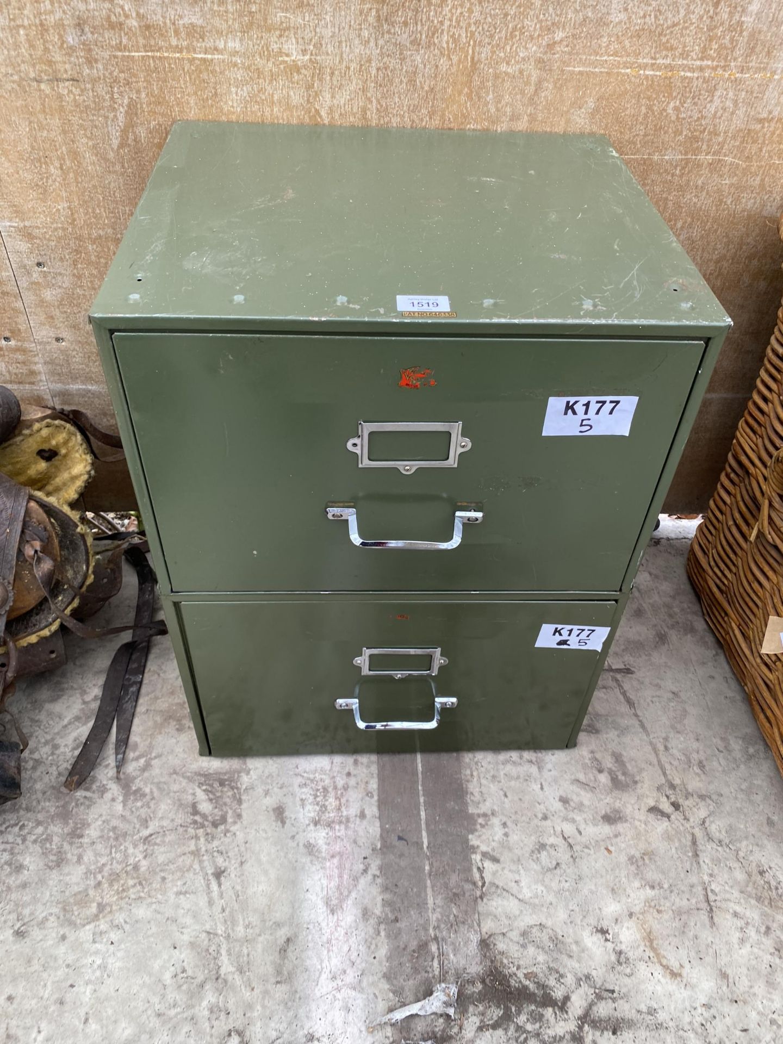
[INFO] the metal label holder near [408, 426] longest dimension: 102 millimeters
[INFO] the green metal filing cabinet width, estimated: 489 millimeters
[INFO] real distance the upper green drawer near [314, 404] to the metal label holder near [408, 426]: 78 millimeters
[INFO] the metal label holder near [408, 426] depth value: 752 millimeters
